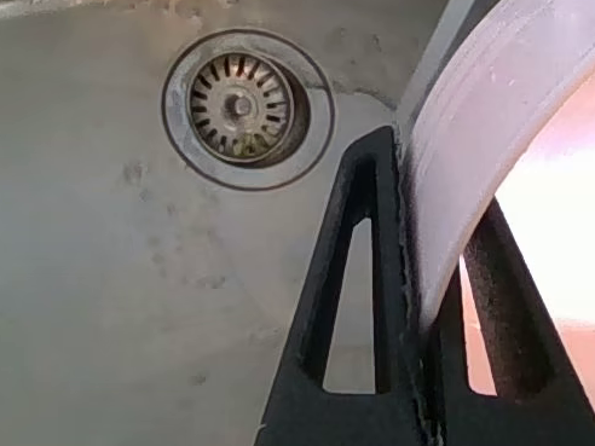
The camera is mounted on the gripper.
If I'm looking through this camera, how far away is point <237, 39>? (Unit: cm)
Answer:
54.3 centimetres
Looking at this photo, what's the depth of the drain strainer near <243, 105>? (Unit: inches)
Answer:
21.0 inches
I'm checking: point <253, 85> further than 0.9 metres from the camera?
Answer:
nope
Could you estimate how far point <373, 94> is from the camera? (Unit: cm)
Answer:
55.2 centimetres
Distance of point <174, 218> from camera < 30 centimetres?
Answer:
nope
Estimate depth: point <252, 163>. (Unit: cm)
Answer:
52.5 centimetres
